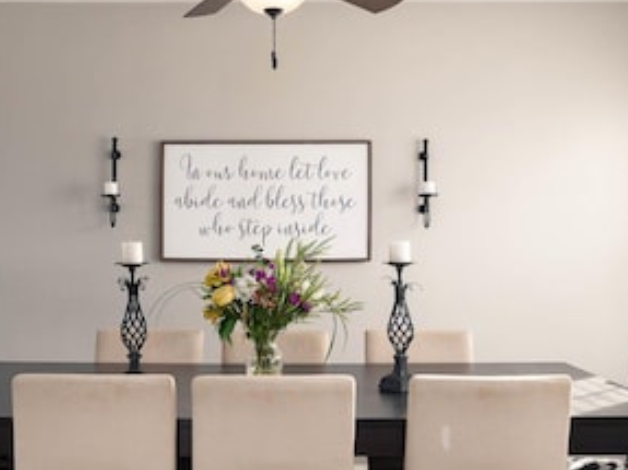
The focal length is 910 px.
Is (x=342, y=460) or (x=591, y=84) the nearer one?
(x=342, y=460)

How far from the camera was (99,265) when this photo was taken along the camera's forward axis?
4671 millimetres

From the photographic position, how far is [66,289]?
15.3 ft

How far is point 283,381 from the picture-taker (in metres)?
2.46

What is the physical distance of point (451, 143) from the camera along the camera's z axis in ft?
15.6

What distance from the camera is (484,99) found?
15.6 feet

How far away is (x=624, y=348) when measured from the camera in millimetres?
4785

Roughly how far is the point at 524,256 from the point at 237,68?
69.8 inches

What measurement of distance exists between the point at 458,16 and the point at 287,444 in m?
2.95

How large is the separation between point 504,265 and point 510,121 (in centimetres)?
75

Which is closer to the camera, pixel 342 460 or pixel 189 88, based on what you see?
pixel 342 460

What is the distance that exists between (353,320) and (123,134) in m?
1.53

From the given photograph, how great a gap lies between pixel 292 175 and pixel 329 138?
0.90 feet

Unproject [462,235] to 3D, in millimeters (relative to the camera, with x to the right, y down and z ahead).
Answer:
(766, -1, 4755)

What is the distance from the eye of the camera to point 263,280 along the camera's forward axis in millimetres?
2890

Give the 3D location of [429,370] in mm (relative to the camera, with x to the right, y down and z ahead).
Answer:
(434, 510, 3460)

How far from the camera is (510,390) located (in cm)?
252

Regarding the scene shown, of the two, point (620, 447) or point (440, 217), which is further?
point (440, 217)

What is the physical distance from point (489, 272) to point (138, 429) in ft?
8.84

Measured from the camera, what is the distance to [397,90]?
4.74 meters

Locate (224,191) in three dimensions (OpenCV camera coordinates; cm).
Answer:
(-47, -23, 468)
